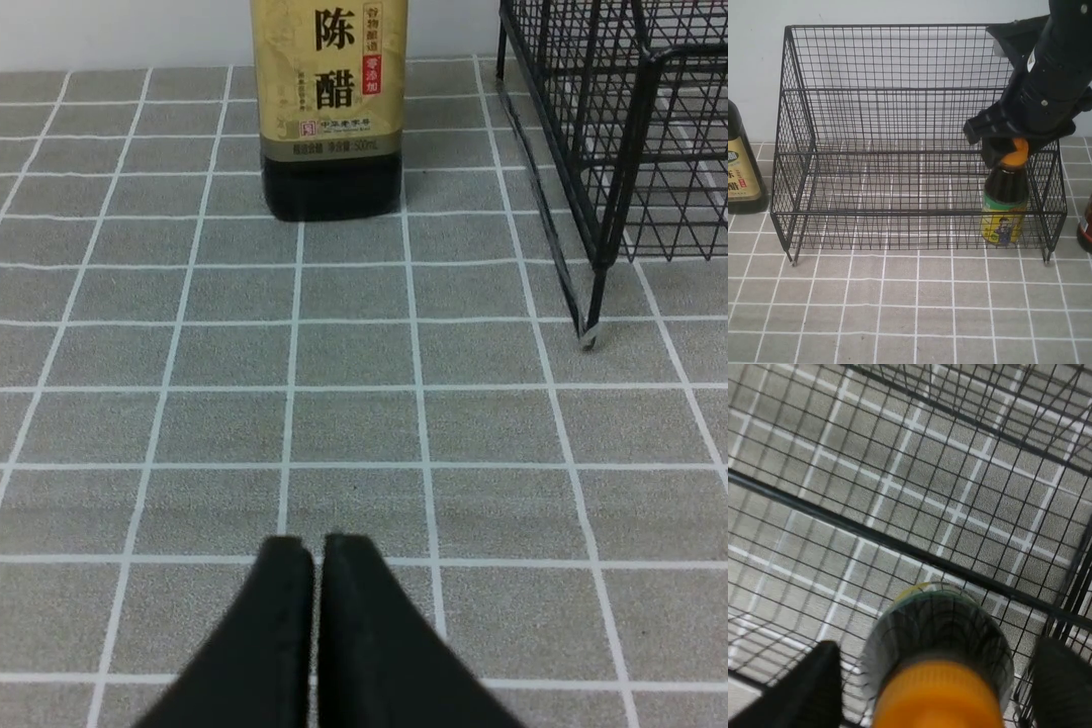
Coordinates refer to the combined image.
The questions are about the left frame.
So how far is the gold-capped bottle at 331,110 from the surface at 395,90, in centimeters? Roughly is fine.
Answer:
3 centimeters
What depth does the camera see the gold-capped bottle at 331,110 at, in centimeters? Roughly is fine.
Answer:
38 centimeters
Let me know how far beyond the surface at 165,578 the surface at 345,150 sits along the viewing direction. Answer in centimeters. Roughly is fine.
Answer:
12 centimeters
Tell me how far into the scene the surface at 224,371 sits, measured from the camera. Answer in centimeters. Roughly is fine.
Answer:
35 centimeters
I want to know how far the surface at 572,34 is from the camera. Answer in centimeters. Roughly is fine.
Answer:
42 centimeters
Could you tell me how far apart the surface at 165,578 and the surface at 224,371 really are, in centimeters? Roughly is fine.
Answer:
9 centimeters
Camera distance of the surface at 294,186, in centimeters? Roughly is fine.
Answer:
41 centimeters
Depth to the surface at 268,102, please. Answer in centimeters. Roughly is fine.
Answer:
38 centimeters
